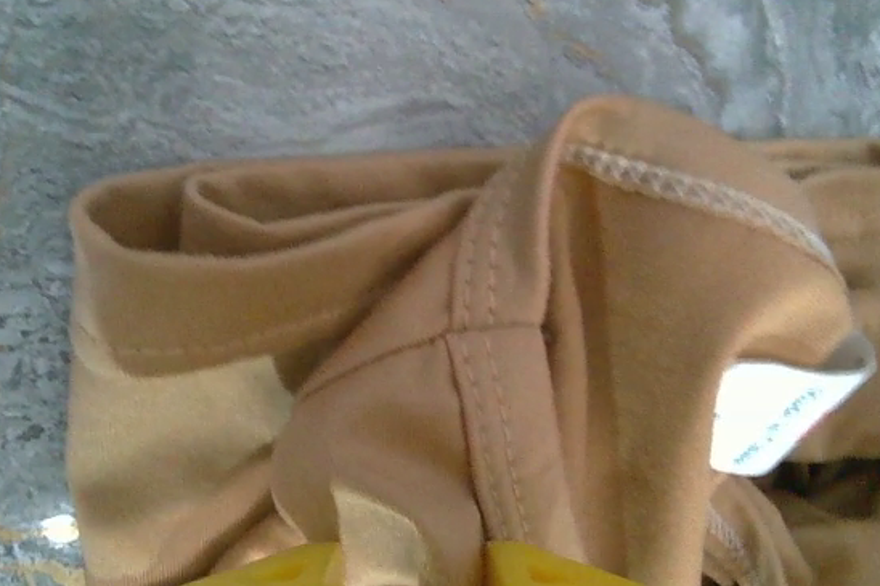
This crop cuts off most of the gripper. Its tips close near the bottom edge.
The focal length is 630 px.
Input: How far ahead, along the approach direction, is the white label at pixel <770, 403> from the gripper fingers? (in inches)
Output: About 0.4 inches.
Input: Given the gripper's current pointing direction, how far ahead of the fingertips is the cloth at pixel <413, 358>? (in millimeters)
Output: 7 millimeters ahead.
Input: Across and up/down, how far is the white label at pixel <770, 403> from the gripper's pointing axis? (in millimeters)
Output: To center the white label at pixel <770, 403> on the tool axis, the gripper moves 52 millimeters right and 24 millimeters up.
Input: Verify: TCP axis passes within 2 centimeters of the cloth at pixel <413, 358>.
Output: no
